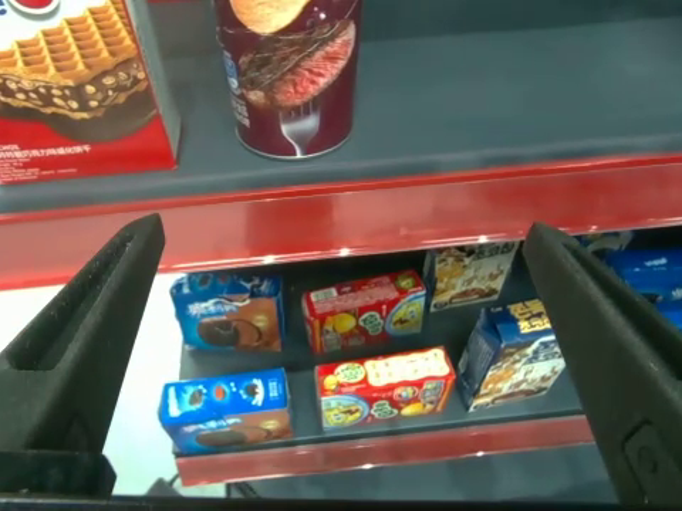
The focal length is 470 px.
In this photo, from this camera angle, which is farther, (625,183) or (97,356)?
(625,183)

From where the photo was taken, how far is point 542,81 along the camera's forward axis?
285 millimetres

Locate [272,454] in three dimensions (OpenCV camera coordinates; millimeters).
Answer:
(-76, 217, 498)

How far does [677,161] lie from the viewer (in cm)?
24.4

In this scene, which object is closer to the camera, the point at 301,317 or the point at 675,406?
the point at 675,406

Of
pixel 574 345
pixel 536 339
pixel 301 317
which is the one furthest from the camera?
pixel 301 317

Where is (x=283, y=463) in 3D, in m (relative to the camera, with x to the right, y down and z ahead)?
(-0.064, 0.231, 0.509)

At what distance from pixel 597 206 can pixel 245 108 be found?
7.45 inches

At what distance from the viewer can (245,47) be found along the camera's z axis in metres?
0.197

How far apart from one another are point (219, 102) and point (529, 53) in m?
0.198

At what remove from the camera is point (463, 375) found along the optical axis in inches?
20.58

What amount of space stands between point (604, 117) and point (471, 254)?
0.303m

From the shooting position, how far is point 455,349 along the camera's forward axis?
572mm

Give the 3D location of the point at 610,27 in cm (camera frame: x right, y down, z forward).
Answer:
(18.2, -15.5, 33.0)

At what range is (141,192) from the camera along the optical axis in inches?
8.76

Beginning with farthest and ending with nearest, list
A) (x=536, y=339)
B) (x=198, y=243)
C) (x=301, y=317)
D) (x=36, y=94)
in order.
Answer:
(x=301, y=317) > (x=536, y=339) > (x=198, y=243) > (x=36, y=94)

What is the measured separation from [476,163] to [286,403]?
314mm

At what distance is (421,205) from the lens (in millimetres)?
239

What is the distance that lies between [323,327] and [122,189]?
13.72 inches

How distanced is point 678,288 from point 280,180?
49.3cm

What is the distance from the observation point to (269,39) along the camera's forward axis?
0.193 m

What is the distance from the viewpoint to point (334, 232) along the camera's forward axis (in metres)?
0.242

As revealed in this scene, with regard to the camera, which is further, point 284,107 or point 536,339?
point 536,339
